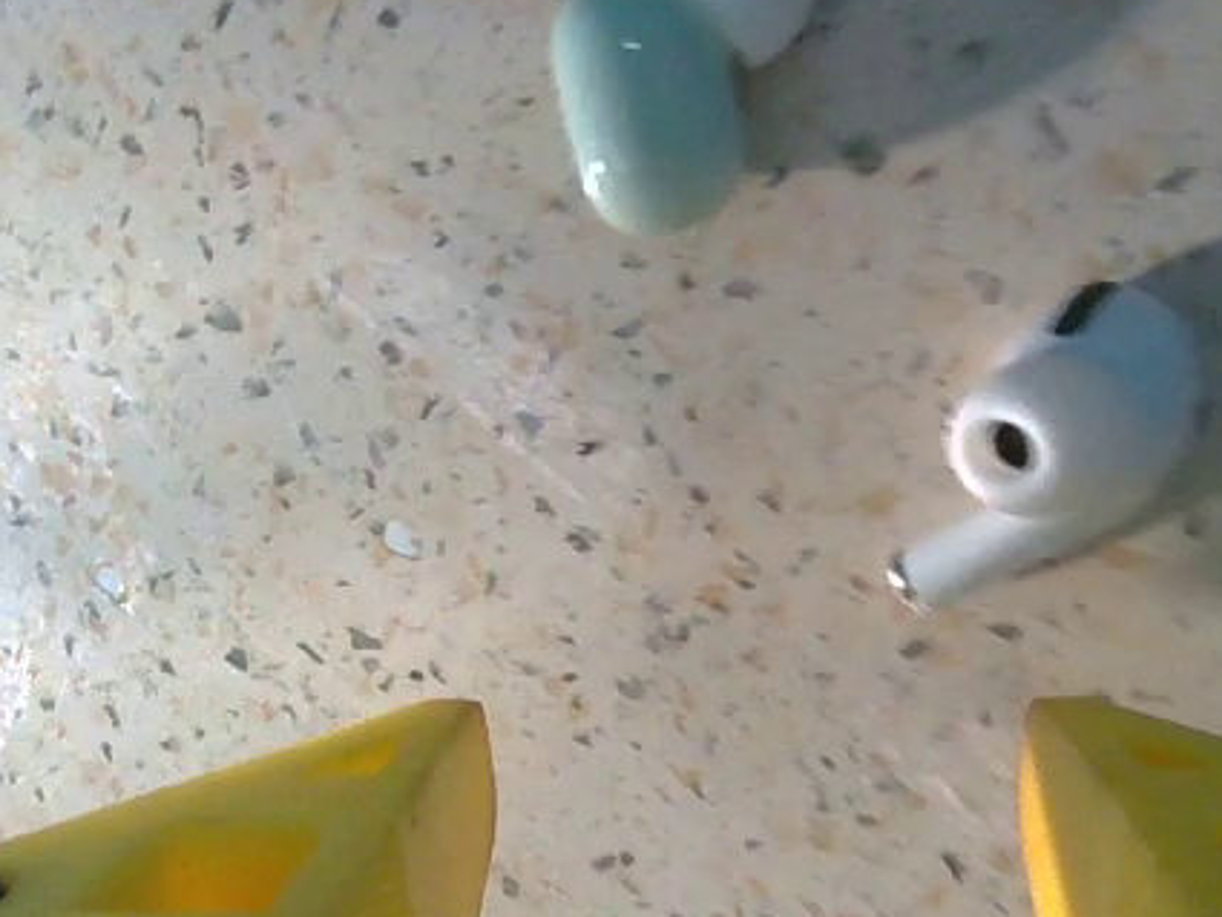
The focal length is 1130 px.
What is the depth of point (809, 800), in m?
0.11
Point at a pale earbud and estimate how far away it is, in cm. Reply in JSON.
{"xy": [662, 84], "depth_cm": 8.7}
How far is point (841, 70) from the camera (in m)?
0.10
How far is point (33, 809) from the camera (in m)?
0.14
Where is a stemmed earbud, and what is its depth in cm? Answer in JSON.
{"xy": [1050, 458], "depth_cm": 8.8}
